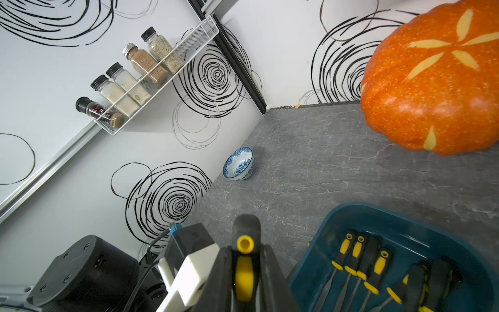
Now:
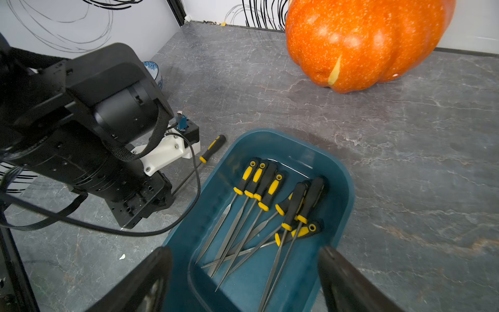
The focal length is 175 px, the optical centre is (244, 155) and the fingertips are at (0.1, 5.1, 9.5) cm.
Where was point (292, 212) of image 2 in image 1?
[414, 302]
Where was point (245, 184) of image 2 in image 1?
[344, 259]
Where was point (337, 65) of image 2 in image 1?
[431, 134]
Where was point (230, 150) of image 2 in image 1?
[324, 224]
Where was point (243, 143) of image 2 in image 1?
[336, 216]
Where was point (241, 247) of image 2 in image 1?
out of view
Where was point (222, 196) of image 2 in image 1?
[321, 269]
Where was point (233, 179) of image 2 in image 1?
[330, 251]
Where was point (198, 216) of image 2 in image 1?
[299, 290]
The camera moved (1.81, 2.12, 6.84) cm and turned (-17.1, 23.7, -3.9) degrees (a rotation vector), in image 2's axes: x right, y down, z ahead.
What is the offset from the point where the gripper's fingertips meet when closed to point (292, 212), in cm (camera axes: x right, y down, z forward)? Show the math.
Same point in image 1: (414, 302)
Lens distortion: small
Without the rotation = (414, 302) rotated by (17.1, -23.7, 3.9) degrees = (290, 214)
Disparity in x = 290 - 292 = -2 px, too small to triangulate
Estimated depth ≈ 23.1 cm
Right of the camera ≈ 6.4 cm
Down from the camera ≈ 7.1 cm
From the fingertips = (right, down, depth) - fingertips = (6.4, 7.1, 23.1) - (0.1, 5.1, 9.5) = (6.3, 2.0, 13.6) cm
Between the fingers? no
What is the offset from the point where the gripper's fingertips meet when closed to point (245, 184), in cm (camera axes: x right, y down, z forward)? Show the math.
Same point in image 1: (344, 259)
Lens distortion: small
Without the rotation = (344, 259) rotated by (17.1, -23.7, 3.9) degrees = (253, 192)
Disparity in x = 253 - 245 = 8 px, too small to triangulate
Estimated depth ≈ 27.8 cm
Right of the camera ≈ 0.1 cm
Down from the camera ≈ 4.4 cm
From the fingertips = (right, down, depth) - fingertips = (0.1, 4.4, 27.8) - (0.1, 5.1, 9.5) = (0.0, -0.7, 18.3) cm
Between the fingers? no
